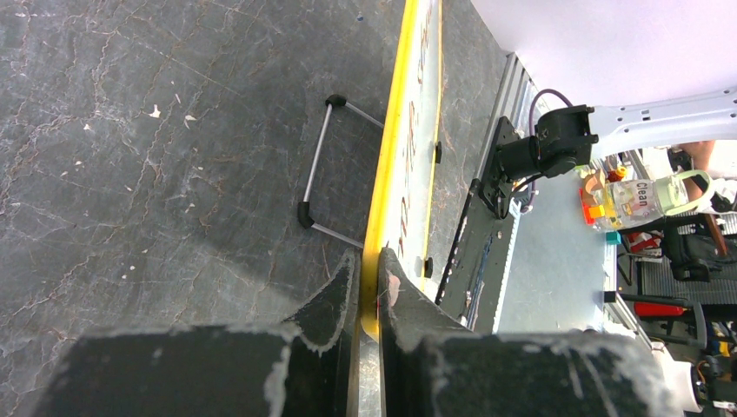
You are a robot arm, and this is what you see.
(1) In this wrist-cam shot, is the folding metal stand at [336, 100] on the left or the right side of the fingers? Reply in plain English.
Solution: Left, that's it.
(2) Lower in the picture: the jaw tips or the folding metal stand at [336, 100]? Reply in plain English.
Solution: In the picture, the jaw tips appear lower than the folding metal stand at [336, 100].
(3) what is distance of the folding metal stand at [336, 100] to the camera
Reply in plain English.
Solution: That's 409 mm.
